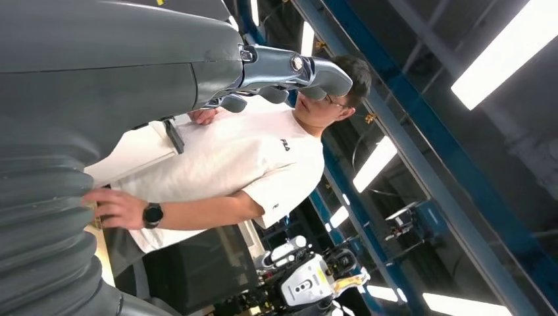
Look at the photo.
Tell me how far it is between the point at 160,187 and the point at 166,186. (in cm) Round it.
2 cm
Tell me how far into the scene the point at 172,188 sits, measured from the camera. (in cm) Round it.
75 cm
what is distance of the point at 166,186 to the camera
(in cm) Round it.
75 cm
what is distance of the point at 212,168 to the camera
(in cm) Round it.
76 cm
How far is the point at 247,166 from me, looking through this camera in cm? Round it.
76 cm
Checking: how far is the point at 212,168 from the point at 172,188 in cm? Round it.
12 cm
